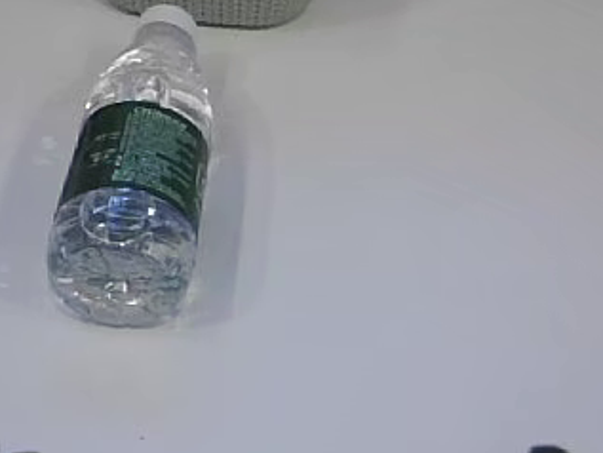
Is the spot at (434, 269) further back in the scene than the spot at (537, 2)?
A: No B: Yes
A
Is the spot at (145, 44) further back in the scene than the spot at (434, 452)?
A: No B: Yes
B
Is the spot at (381, 383) further back in the scene than the spot at (282, 189)?
A: No B: Yes
A
what is distance of the spot at (113, 84) to the camera
A: 118.5 cm B: 42.2 cm C: 70.7 cm D: 25.2 cm
B
Please give distance of the spot at (434, 452) from the spot at (381, 383).
A: 3.7 cm B: 7.0 cm
A
